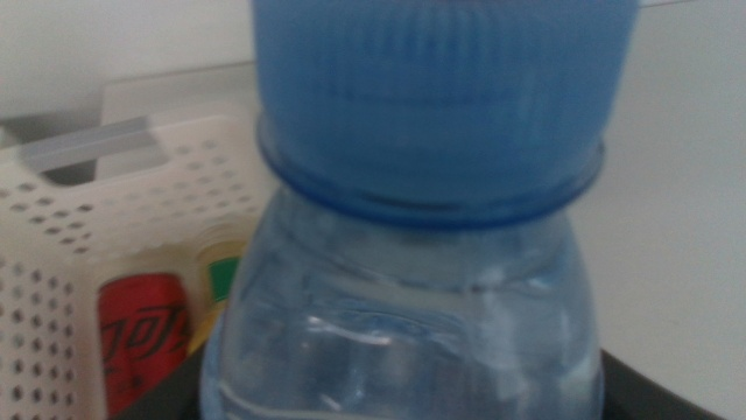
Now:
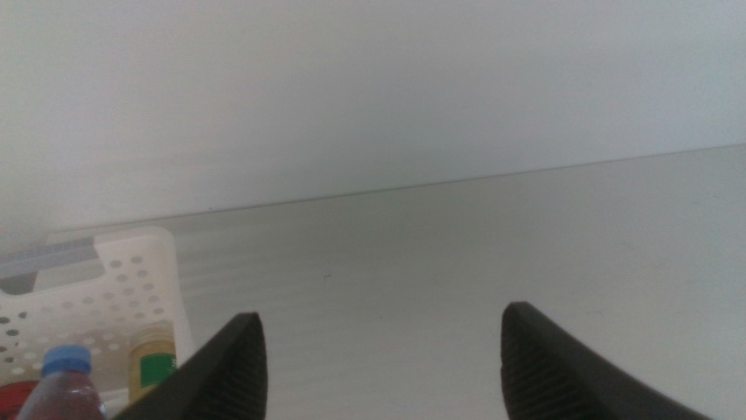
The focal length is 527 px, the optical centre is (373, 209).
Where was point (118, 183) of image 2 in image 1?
[176, 20]
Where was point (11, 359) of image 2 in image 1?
[81, 251]
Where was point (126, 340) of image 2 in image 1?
[210, 228]
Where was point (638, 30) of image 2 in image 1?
out of view
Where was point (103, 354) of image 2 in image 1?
[185, 242]
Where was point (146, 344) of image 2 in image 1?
[233, 236]
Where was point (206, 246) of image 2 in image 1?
hidden
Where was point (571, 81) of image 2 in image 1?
out of view
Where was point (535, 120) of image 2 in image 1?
out of view
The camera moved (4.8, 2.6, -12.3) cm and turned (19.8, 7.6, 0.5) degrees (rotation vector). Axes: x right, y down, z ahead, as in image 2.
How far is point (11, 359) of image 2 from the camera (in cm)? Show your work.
Same point in image 1: (81, 251)
Lens distortion: small
With the camera's turn undone = (81, 251) rotated by (-19.8, -7.6, -0.5) degrees = (-54, 466)
Parallax in y = 466 - 359 = 107 px
Pixels from centre = 466 - 209 = 257 px
Depth = (focal length * move down - pixels from centre * move ahead) / parallax = (527 * 2.6 - 257 * (-12.3)) / 107 = (1370.2 - (-3161.1)) / 107 = 4531.3 / 107 = 42.3 cm
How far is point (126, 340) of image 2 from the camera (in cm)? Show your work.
Same point in image 1: (210, 228)
Lens distortion: small
With the camera's turn undone = (210, 228) rotated by (-19.8, -7.6, -0.5) degrees = (113, 429)
Parallax in y = 429 - 340 = 89 px
Pixels from centre = 429 - 209 = 220 px
Depth = (focal length * move down - pixels from centre * move ahead) / parallax = (527 * 2.6 - 220 * (-12.3)) / 89 = (1370.2 - (-2706)) / 89 = 4076.2 / 89 = 45.8 cm
